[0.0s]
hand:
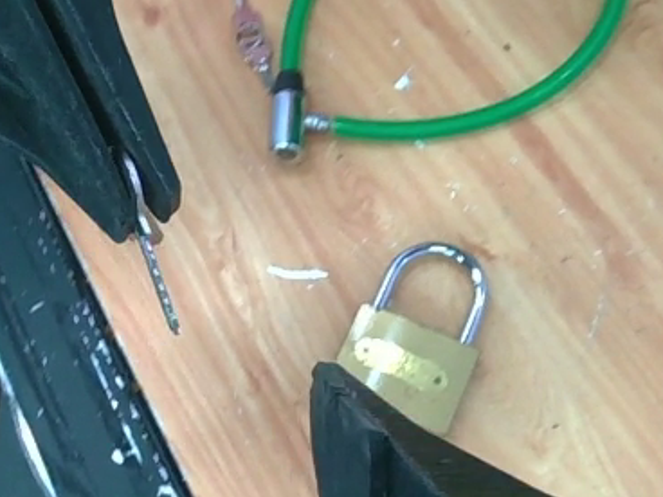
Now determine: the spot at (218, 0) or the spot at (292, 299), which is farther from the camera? The spot at (218, 0), it's more distant.
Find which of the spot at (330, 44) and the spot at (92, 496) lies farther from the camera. The farther one is the spot at (330, 44).
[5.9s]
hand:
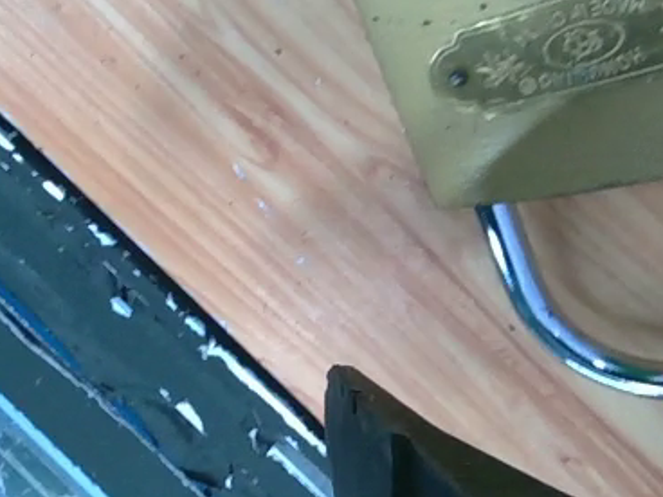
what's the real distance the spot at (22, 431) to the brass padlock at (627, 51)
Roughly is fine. Best guess: 27 centimeters.
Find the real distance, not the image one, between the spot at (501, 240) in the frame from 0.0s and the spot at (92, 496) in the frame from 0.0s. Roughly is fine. My estimate is 27 centimeters.
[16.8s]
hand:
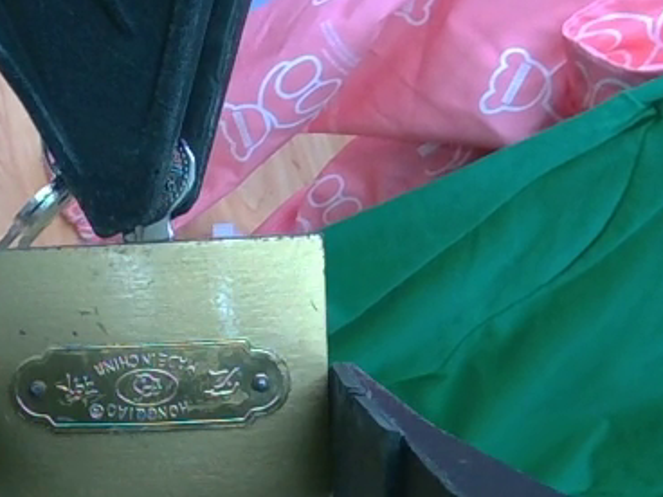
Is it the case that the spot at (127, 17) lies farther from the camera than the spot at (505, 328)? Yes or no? No
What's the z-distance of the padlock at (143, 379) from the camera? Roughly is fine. Its depth is about 13 centimeters.
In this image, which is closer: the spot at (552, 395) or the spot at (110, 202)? The spot at (110, 202).
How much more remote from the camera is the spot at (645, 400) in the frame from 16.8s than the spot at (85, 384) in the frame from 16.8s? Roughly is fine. It's 36 centimeters deeper.
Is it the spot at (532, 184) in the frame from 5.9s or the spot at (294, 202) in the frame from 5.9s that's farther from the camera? The spot at (294, 202) in the frame from 5.9s, by depth.
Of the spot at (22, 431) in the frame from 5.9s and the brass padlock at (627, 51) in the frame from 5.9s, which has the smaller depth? Should be the brass padlock at (627, 51) in the frame from 5.9s.
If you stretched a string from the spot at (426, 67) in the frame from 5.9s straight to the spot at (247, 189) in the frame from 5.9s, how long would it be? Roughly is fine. That's roughly 6 centimeters.
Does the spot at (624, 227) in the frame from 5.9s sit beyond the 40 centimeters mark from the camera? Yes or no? No
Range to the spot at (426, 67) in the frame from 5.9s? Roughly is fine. It's roughly 14 centimeters from the lens.
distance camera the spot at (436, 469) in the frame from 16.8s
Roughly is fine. About 9 centimeters from the camera.
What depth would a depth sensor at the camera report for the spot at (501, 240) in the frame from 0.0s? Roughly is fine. 46 centimeters from the camera.
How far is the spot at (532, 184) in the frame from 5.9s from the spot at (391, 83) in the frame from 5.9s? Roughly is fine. Roughly 3 centimeters in a straight line.
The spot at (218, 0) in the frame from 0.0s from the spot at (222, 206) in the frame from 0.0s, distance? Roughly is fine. roughly 15 centimeters
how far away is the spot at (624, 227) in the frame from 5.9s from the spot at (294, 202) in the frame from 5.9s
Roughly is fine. It's about 7 centimeters.
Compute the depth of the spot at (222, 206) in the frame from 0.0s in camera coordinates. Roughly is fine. It's 47 centimeters away.
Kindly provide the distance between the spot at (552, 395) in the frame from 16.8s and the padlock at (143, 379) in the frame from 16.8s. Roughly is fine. Looks like 39 centimeters.
